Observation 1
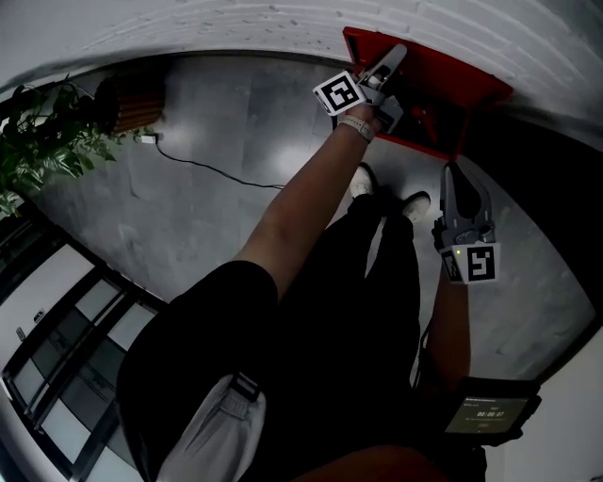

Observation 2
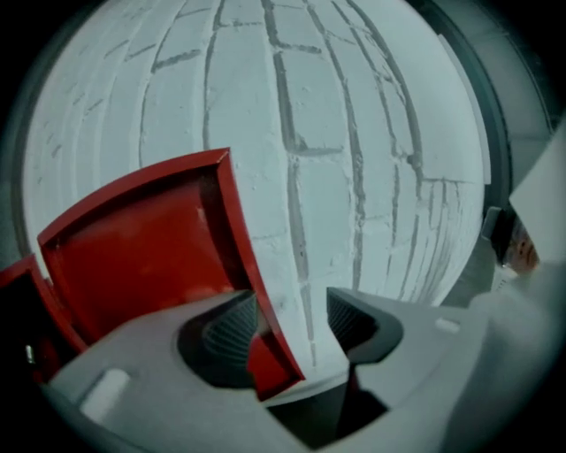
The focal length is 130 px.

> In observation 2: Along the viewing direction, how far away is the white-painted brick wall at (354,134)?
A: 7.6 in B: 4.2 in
B: 4.2 in
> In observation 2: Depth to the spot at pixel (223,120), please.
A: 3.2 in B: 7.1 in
A: 3.2 in
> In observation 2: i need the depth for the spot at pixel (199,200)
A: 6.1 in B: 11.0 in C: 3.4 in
C: 3.4 in
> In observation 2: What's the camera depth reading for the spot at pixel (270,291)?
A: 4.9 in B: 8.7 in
A: 4.9 in
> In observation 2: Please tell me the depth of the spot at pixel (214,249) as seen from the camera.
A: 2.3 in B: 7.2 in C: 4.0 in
C: 4.0 in
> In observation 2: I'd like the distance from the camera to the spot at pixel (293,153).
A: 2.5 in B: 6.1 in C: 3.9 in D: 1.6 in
C: 3.9 in
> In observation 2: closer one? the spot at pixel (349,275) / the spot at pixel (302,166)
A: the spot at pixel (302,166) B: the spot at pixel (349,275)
A: the spot at pixel (302,166)
